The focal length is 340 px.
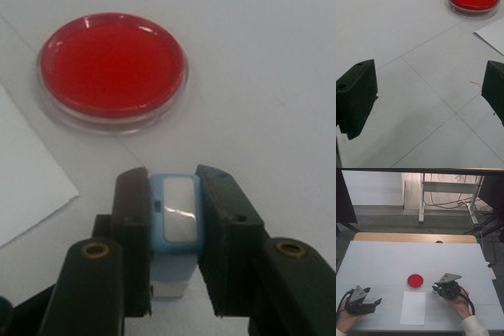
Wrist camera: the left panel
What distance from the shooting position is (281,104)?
198 millimetres

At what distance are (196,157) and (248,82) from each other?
0.207 feet

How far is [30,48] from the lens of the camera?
0.654 feet

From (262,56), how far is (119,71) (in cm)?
9.4

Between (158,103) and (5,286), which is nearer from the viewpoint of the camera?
(5,286)

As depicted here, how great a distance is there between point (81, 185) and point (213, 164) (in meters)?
0.065

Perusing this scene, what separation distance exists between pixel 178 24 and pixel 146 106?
0.087 metres

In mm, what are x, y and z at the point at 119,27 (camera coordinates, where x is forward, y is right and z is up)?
(196, -28, 80)

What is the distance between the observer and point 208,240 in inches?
3.32

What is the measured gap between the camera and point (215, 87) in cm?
19.9

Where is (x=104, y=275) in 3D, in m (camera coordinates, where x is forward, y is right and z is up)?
(0.062, -0.012, -0.020)

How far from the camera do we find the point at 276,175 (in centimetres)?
17.3

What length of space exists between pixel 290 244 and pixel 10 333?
0.187 ft

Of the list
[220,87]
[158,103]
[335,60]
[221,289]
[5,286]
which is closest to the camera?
[221,289]

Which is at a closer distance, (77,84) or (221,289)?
(221,289)

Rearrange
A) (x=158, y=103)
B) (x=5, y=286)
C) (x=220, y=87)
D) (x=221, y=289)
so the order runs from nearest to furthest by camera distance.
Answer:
(x=221, y=289) → (x=5, y=286) → (x=158, y=103) → (x=220, y=87)

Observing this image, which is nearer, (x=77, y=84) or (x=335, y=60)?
(x=77, y=84)

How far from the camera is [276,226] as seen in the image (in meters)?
0.158

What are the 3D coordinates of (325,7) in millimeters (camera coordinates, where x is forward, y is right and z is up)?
(252, 110, 113)

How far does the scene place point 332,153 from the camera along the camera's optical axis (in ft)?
0.603

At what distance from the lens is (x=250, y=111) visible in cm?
19.3

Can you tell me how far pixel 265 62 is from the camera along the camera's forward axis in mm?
215

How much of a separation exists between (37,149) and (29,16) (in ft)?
0.340
